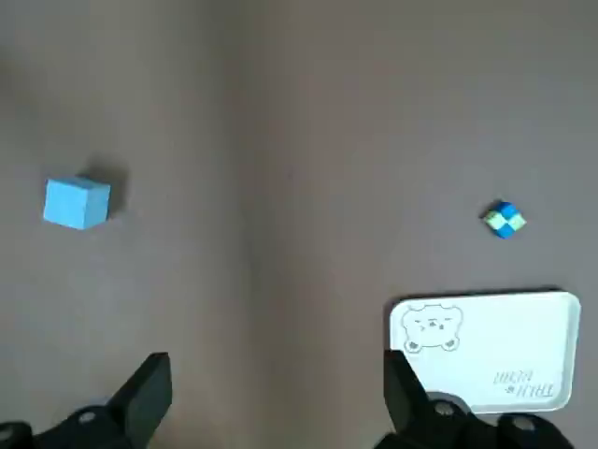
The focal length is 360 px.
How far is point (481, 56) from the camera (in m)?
0.505
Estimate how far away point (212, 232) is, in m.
0.566
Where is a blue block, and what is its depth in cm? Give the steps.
Pixel: (76, 200)
Opposite edges: (74, 228), (79, 177)
Size in the image = sqrt((79 - 74)^2 + (228 - 177)^2) = 51 px
Physical size ≈ 7.6 cm
Depth = focal length * physical size / size in the image = 360 * 7.6 / 51 = 53.6 cm
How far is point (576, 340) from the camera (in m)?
0.595
